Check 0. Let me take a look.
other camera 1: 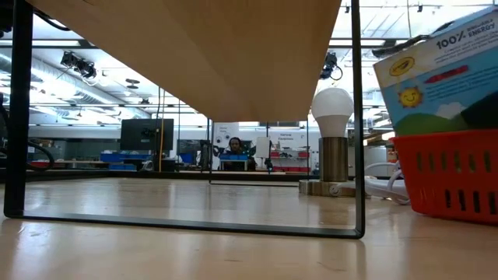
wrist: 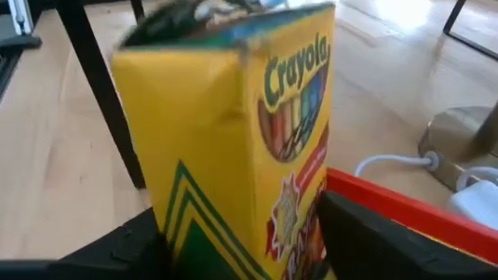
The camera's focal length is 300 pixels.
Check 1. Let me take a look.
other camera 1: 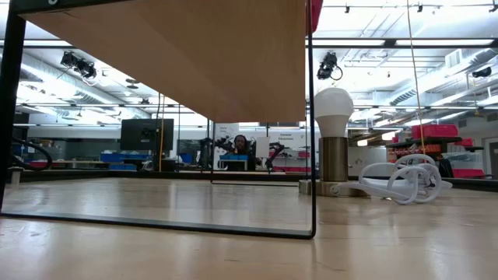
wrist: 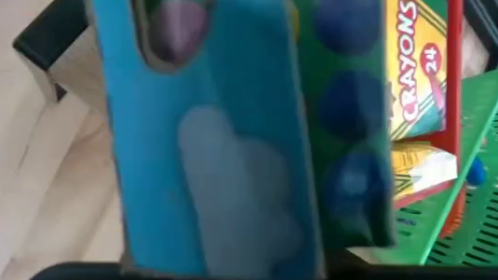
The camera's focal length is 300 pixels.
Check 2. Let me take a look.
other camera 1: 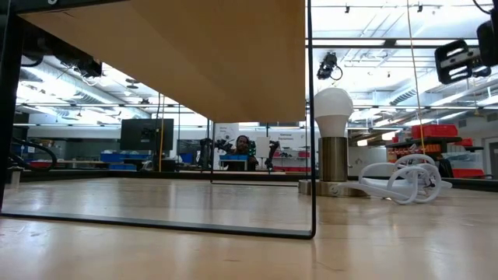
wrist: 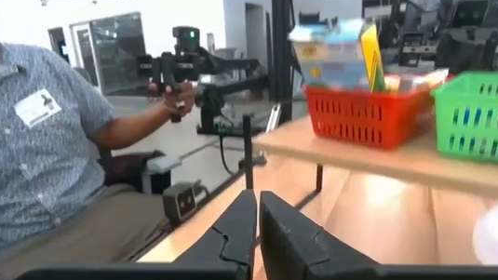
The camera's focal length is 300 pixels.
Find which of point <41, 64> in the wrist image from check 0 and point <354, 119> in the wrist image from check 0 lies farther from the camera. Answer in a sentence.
It would be point <41, 64> in the wrist image from check 0.

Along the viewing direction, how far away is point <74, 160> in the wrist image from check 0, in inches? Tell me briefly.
Close to 8.6 inches.

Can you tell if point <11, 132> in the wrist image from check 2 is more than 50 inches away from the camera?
No.

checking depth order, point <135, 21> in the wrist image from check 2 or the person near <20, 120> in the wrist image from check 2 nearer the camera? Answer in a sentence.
It looks like the person near <20, 120> in the wrist image from check 2 is nearer.

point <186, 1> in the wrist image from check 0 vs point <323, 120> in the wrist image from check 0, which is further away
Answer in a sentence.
That would be point <323, 120> in the wrist image from check 0.

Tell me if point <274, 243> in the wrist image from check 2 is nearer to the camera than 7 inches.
Yes.

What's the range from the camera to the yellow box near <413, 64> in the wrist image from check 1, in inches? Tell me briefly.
Roughly 5.5 inches.

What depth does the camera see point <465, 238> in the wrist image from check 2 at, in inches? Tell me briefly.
Roughly 15.6 inches from the viewpoint.

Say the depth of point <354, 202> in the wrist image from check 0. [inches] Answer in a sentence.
The camera is 3.9 inches from point <354, 202> in the wrist image from check 0.

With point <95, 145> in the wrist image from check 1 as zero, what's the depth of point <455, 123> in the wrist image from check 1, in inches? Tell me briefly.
Looks like -3.9 inches.

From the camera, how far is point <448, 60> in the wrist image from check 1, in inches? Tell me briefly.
Depth: 6.0 inches.

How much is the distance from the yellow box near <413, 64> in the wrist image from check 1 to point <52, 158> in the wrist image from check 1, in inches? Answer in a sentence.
It's about 10.2 inches.

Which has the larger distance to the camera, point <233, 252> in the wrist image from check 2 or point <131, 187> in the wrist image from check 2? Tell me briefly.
Point <131, 187> in the wrist image from check 2, I'd say.

